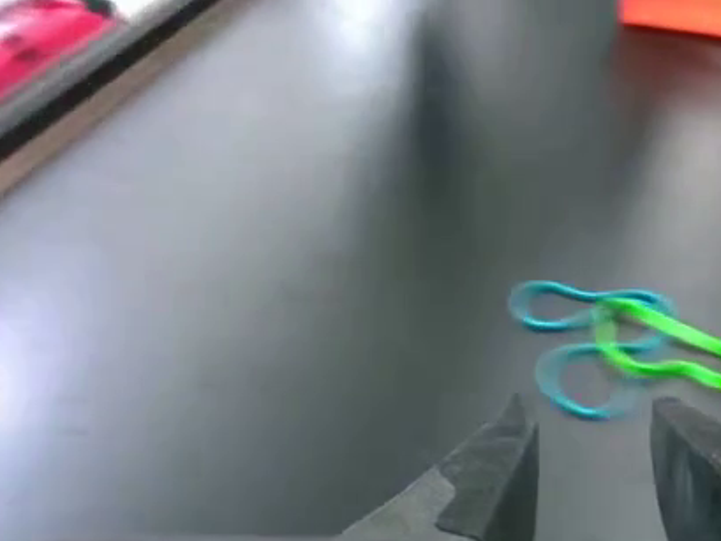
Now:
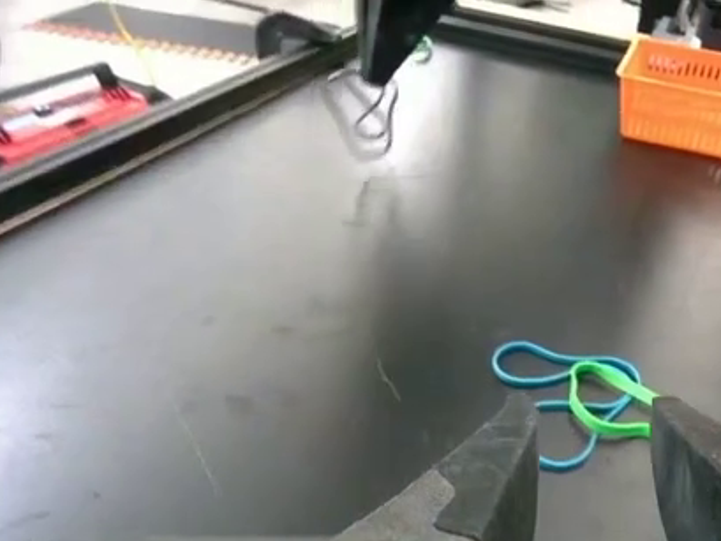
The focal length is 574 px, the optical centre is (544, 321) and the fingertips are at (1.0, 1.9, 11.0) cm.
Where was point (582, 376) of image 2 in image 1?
[608, 314]
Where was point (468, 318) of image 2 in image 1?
[474, 254]
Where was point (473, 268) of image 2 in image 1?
[477, 198]
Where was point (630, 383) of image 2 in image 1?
[662, 318]
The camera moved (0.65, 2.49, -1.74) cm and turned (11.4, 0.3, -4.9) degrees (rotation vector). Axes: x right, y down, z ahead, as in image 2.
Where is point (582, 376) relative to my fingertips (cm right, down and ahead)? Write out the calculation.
Same point in image 1: (608, 314)
Lens distortion: small
Corrected for the turn = (608, 314) rotated by (-11.4, -0.3, 4.9) degrees = (602, 435)
Disparity in y = 435 − 376 = 59 px
Pixels from centre = 435 − 321 = 114 px
Depth = (focal length × move down − pixels from centre × move ahead) / disparity = (574 × 2.49 − 114 × (-1.74)) / 59 = (1429.26 − (-198.36)) / 59 = 1627.62 / 59 = 27.6 cm
Right of the camera = (x − centre x) × depth / focal length = (582 − 544) × 27.6 / 574 = 1.8 cm
Down from the camera = (y − centre y) × depth / focal length = (376 − 321) × 27.6 / 574 = 2.6 cm
Offset = (right, down, depth) − fingertips = (1.8, 2.6, 27.6) − (1.0, 1.9, 11.0) = (0.8, 0.7, 16.6) cm
If I closed now, would that point be between the fingertips? no
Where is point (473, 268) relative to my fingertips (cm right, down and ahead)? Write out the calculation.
Same point in image 1: (477, 198)
Lens distortion: small
Corrected for the turn = (477, 198) rotated by (-11.4, -0.3, 4.9) degrees = (481, 309)
Disparity in y = 309 − 268 = 41 px
Pixels from centre = 309 − 321 = -12 px
Depth = (focal length × move down − pixels from centre × move ahead) / disparity = (574 × 2.49 − (-12) × (-1.74)) / 41 = (1429.26 − 20.88) / 41 = 1408.38 / 41 = 34.4 cm
Right of the camera = (x − centre x) × depth / focal length = (473 − 544) × 34.4 / 574 = -4.3 cm
Down from the camera = (y − centre y) × depth / focal length = (268 − 321) × 34.4 / 574 = -3.2 cm
Offset = (right, down, depth) − fingertips = (-4.3, -3.2, 34.4) − (1.0, 1.9, 11.0) = (-5.3, -5.1, 23.4) cm
If I closed now, would that point be between the fingertips? no
